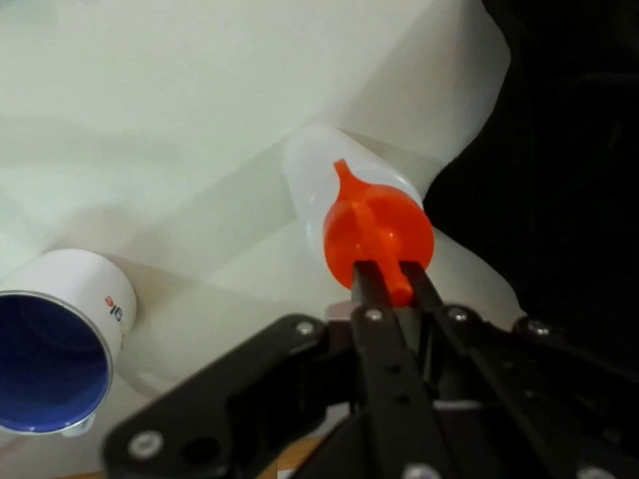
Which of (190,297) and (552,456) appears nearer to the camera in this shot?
(552,456)

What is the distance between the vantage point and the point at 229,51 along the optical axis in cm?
32.4

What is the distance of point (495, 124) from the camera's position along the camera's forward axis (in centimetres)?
32.9

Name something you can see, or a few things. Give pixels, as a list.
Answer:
- small side strap (342,176)

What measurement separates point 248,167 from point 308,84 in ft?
0.236

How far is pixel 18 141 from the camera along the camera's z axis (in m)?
0.324

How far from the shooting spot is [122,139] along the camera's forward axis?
0.333 metres

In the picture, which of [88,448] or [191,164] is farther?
[88,448]

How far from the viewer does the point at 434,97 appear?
1.153 feet

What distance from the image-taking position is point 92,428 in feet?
1.317

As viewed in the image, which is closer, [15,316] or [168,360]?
[15,316]

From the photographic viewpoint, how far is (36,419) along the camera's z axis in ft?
0.983

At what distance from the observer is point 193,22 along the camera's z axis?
0.316m

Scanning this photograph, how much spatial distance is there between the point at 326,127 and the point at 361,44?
6.1cm

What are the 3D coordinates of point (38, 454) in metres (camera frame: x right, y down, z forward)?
(-0.239, 0.183, 0.403)

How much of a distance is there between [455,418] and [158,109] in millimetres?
299

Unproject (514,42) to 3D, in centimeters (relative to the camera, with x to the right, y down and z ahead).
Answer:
(11.8, -12.0, 30.3)

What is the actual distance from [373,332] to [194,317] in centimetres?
28.9
